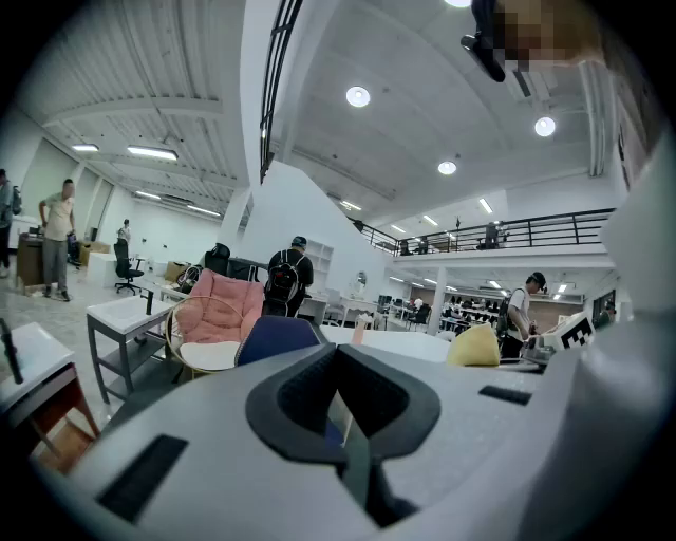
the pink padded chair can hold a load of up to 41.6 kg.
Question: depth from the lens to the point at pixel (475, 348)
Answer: Relative to the camera, the point at pixel (475, 348) sits at a depth of 0.16 meters.

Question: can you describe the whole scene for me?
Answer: it's a wide fisheye view of a big, bright white indoor space that looks like an office or workshop, with an upper level behind a black railing. a dark gripper sits in front, with chairs, desks and a yellow cushion beyond it. several people are standing around, a couple of them wearing caps and backpacks.

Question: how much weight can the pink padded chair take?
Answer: it can hold up to 41.6 kg.

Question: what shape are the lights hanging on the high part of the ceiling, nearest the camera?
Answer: round, like discs

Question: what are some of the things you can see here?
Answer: there's a dark gripper, a pink cushioned chair, a yellow cushion, some desks, office chairs, ceiling lights, a railing and several people.

